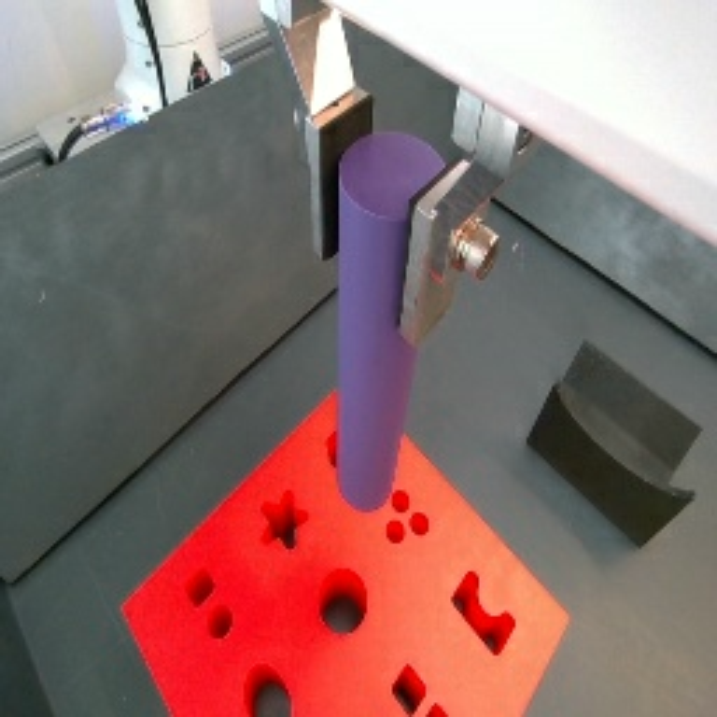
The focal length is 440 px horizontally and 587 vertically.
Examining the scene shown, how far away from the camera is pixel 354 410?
192 millimetres

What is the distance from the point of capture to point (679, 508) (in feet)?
1.137

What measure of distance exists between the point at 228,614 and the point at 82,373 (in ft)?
0.679

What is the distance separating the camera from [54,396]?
37.2 cm

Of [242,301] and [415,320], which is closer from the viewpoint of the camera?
[415,320]

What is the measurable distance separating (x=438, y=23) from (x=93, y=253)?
0.398m

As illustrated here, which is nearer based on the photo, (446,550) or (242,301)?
(446,550)

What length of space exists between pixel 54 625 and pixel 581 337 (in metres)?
0.565

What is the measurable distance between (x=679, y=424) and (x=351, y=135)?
0.431 metres

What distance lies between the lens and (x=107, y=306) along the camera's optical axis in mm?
395

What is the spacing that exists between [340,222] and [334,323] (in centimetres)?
36.2

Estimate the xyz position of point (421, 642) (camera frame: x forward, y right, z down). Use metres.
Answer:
(0.304, 0.050, 0.147)

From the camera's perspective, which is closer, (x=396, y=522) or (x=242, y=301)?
(x=396, y=522)

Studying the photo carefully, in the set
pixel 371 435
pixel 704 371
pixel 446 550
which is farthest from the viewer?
pixel 704 371

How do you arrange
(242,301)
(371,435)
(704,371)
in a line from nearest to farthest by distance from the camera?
(371,435), (242,301), (704,371)

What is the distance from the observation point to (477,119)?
112mm

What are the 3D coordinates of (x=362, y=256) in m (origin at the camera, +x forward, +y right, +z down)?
(0.139, 0.004, -0.025)

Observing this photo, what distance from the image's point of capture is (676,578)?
382 mm

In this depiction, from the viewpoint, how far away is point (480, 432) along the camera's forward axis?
0.447 meters

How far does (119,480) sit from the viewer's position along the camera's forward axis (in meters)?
0.398

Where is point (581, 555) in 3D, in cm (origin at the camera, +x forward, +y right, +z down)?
(38.9, 20.7, 13.1)

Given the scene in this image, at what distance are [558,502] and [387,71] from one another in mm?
435

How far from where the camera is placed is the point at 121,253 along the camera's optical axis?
0.401 meters
